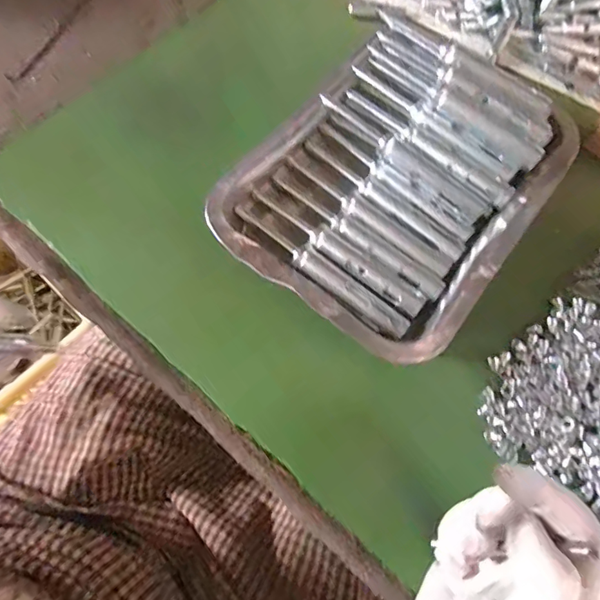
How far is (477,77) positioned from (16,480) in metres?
0.486

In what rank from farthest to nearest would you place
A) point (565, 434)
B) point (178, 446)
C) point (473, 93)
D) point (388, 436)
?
point (178, 446), point (388, 436), point (473, 93), point (565, 434)

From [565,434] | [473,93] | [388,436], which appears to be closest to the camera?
[565,434]

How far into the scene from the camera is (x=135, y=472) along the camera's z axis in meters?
0.418

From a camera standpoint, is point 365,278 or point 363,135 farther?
point 363,135

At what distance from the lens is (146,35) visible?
1.374 ft

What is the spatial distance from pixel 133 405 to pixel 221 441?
0.524 ft

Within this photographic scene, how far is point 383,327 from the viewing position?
0.301m

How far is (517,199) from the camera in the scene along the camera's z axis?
334mm

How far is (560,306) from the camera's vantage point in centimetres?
33.0

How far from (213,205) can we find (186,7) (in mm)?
240

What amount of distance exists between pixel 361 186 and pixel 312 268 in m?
0.079

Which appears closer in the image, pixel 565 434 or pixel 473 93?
pixel 565 434

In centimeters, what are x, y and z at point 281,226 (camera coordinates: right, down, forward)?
(-1.3, -5.3, 33.9)

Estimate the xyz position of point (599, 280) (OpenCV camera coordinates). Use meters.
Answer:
(0.216, -0.014, 0.336)

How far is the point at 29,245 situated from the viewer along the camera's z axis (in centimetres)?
34.1

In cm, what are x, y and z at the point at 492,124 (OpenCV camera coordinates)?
(13.9, -12.7, 33.4)

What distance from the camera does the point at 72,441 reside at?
15.83 inches

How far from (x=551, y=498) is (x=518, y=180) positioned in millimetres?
221

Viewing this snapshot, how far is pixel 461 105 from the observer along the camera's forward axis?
1.106 feet

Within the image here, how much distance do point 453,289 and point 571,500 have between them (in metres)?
0.137

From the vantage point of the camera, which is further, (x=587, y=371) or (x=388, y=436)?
(x=388, y=436)

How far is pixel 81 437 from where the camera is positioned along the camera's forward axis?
1.320 feet
